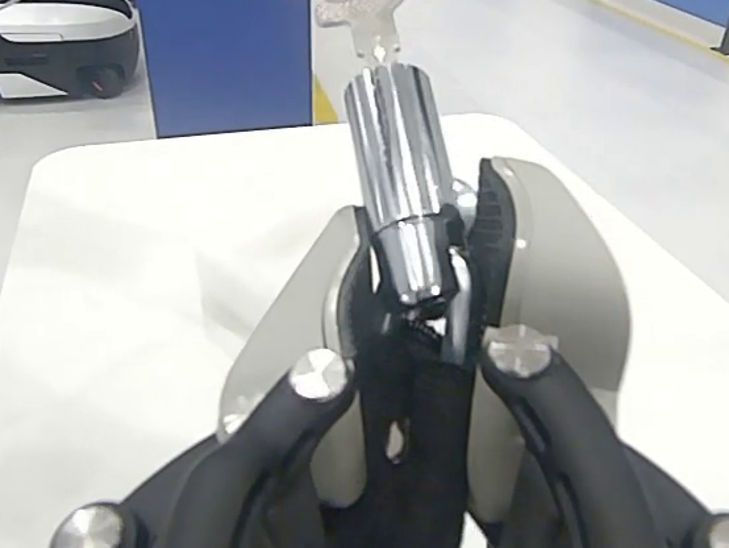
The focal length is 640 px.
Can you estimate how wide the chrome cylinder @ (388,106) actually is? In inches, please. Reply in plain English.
0.6 inches or so.

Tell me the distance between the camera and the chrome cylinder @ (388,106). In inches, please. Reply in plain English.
4.6 inches.

